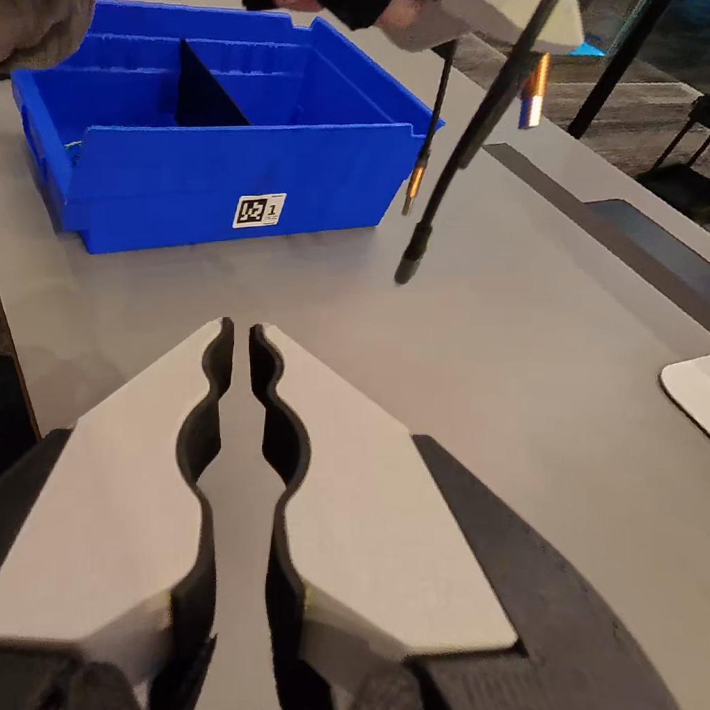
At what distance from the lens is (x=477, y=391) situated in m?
0.428

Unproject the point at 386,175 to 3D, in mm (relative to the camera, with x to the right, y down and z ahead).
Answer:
(19, -145, 481)

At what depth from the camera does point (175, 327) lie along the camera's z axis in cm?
36.7

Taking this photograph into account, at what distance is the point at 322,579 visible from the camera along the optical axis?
0.229ft

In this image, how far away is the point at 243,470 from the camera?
31.1 cm

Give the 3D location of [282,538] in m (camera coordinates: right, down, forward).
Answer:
(-0.010, 0.025, 0.075)

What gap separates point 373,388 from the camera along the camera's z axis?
39.3cm

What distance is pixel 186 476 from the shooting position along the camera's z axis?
0.268 feet

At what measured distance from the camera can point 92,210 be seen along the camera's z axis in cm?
35.7

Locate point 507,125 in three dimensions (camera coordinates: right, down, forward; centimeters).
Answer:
(18.7, -30.1, 81.6)

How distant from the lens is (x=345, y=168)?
44.9 centimetres

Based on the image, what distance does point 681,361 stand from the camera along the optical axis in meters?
0.539
